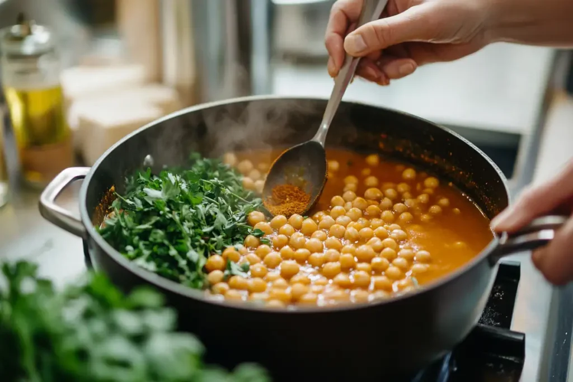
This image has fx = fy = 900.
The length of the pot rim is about 0.280 metres.
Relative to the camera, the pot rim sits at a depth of 0.585 metres.
